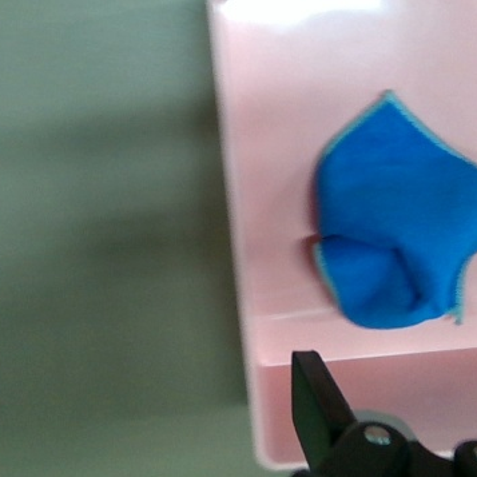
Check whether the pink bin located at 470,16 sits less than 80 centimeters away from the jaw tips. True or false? true
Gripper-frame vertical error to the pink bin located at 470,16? up by 14.6 centimeters
